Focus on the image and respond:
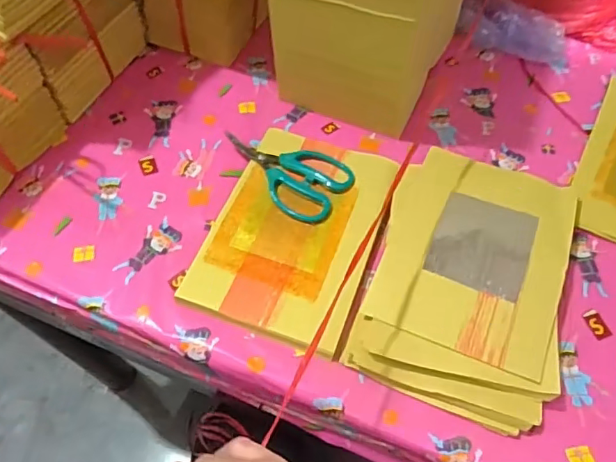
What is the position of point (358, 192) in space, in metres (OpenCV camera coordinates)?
(0.055, -0.042, 0.568)

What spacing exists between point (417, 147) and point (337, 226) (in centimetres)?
16.2

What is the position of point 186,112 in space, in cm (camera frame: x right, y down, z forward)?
(-14.9, -14.6, 64.9)

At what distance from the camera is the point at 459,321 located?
0.471 m

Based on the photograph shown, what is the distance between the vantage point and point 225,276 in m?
0.515

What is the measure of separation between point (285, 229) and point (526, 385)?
0.868ft

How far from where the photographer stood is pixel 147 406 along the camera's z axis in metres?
1.210

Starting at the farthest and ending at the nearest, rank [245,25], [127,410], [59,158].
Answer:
[127,410], [245,25], [59,158]

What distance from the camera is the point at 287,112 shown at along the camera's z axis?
0.656m

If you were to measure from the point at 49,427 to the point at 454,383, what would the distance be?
3.453 ft

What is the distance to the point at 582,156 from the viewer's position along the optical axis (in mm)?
616

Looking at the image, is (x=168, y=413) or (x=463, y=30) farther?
(x=168, y=413)

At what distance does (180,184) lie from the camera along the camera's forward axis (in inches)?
23.39

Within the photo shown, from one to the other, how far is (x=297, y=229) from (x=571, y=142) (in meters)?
0.350

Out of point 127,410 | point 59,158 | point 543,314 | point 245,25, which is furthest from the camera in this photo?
point 127,410

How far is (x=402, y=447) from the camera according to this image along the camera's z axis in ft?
1.479

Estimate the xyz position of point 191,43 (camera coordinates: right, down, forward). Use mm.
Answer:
(-152, -246, 693)

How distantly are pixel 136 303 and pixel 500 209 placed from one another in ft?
1.220

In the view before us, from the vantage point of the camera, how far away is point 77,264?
1.767ft

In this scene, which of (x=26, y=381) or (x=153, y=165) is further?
(x=26, y=381)

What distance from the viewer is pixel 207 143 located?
0.621m

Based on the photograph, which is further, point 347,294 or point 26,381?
point 26,381

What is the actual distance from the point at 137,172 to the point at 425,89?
0.368 metres
